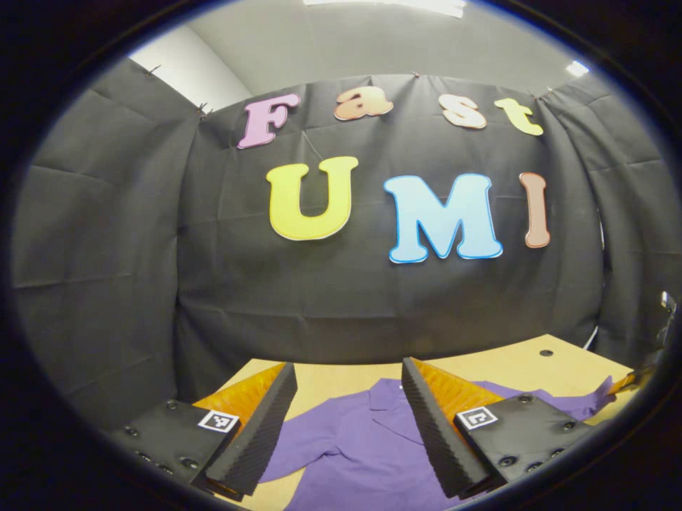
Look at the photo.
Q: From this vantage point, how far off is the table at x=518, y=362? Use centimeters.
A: It's roughly 44.1 cm from the lens.
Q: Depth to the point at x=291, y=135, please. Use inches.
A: Maybe 31.6 in.
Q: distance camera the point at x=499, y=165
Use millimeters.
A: The camera is 602 mm from the point at x=499, y=165.
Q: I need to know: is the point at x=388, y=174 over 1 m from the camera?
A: no
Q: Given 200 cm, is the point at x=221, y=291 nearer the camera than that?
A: yes
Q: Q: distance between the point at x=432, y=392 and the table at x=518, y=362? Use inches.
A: About 25.7 in.
